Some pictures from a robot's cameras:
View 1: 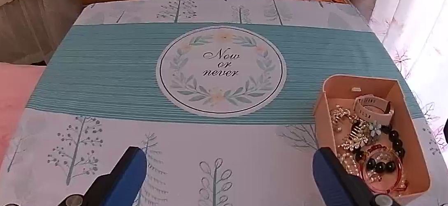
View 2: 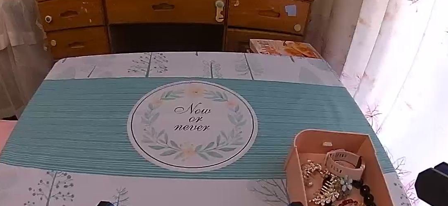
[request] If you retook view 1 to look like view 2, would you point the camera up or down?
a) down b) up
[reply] b) up
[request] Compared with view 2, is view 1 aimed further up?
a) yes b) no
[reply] b) no
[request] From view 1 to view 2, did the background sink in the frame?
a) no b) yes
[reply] b) yes
